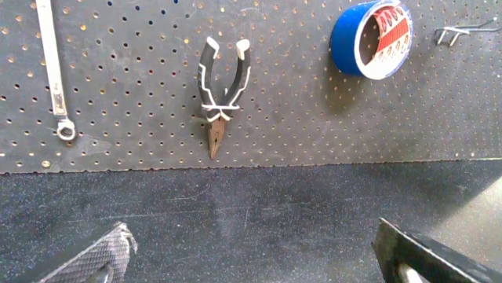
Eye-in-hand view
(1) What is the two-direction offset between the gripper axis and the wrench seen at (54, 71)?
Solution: left 20.9 centimetres, then up 2.3 centimetres
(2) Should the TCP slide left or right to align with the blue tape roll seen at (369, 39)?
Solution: right
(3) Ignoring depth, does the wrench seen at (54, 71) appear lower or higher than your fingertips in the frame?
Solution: higher
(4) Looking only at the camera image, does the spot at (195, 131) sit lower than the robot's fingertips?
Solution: no
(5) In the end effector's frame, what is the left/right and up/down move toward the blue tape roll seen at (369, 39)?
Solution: right 15.1 centimetres, then up 4.4 centimetres
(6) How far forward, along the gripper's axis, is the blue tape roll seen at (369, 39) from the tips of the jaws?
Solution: 31.8 centimetres
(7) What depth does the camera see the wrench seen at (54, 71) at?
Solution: 25.9 centimetres
